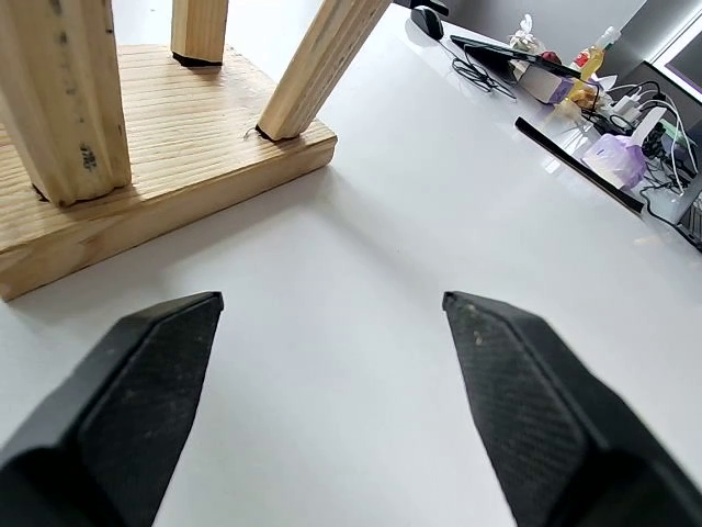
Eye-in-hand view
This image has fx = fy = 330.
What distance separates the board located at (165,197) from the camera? 6.2in.
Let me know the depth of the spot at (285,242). 8.1in.
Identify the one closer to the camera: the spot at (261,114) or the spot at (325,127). The spot at (261,114).
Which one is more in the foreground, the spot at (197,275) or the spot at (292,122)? The spot at (197,275).
